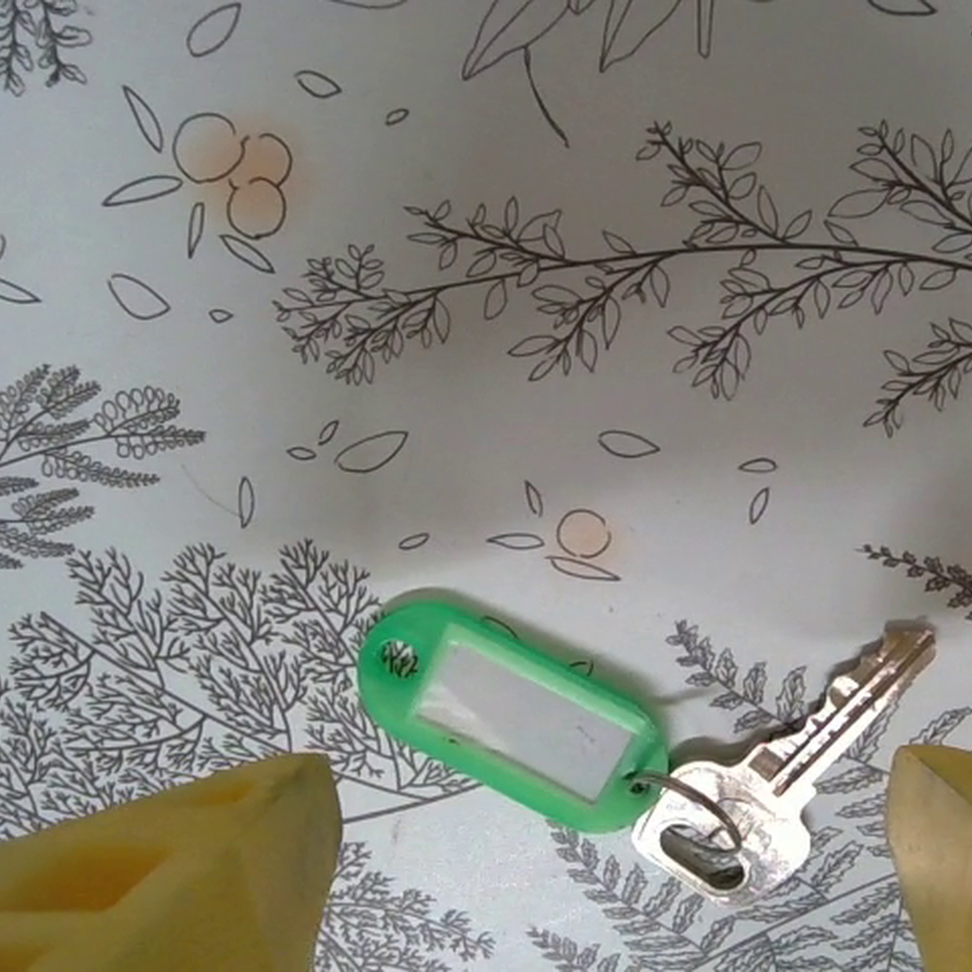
Question: Moving the green tag at (505, 713) only sideways to close the gap with the silver key at (762, 790), does it go left or right?
(A) left
(B) right
Answer: (B) right

Question: If things can only be pushed leftward in the camera's view, which of the green tag at (505, 713) or the silver key at (762, 790) should be pushed to widen the gap between them?
(A) the silver key
(B) the green tag
Answer: (B) the green tag

